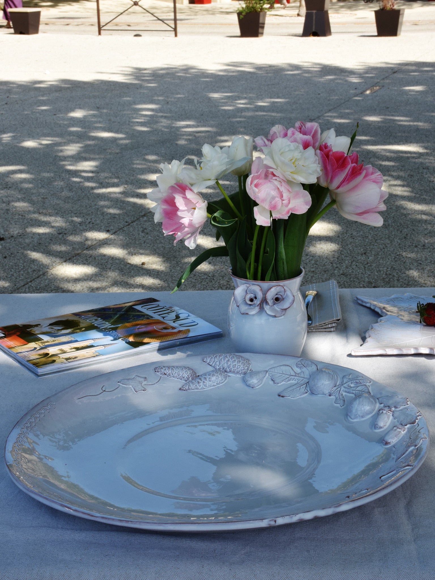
- Looking at this photo, what's the depth of the bouquet of tulips located at <268, 198> (inches)?
- 43.5 inches
- For this image, determine the depth of the pink tulip located at <352, 185>. (Unit: inches)
- 45.4 inches
- Estimate which is larger: the pink tulip located at <352, 185> or the shallow ceramic bowl located at <217, 443>.
- The shallow ceramic bowl
- Between the pink tulip located at <352, 185> and the bouquet of tulips located at <268, 198>, how far is it (inches)?
- 4.7 inches
